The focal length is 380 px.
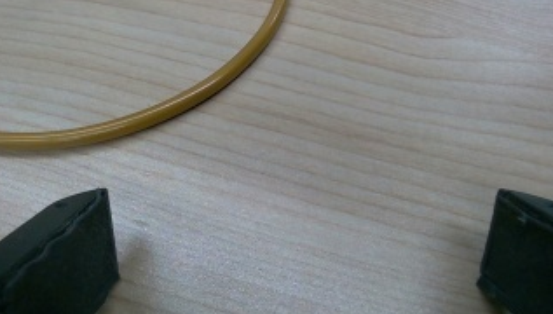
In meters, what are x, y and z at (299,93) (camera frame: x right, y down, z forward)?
(0.009, -0.025, 0.153)

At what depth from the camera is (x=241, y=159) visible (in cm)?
13.8

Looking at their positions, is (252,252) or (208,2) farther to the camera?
(208,2)

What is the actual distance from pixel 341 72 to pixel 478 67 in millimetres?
57

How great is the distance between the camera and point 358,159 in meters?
0.14

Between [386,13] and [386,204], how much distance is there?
0.311 ft

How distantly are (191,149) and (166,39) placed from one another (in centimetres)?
5.9

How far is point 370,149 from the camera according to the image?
0.14 metres

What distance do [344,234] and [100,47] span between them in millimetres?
129

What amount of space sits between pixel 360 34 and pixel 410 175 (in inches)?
2.76

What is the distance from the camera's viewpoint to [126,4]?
0.18 metres

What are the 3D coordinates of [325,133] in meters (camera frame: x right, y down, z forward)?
(0.018, -0.009, 0.144)

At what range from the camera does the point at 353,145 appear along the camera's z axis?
5.62 inches

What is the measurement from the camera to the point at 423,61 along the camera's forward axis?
6.39 inches

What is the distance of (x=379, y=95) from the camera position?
15.3 centimetres

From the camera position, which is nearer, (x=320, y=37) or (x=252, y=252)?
(x=252, y=252)

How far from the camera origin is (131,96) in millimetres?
150

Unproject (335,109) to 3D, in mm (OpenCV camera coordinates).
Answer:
(23, -18, 150)

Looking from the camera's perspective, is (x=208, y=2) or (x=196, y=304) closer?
(x=196, y=304)

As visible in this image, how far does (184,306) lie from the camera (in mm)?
115

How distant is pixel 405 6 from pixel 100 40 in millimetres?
139
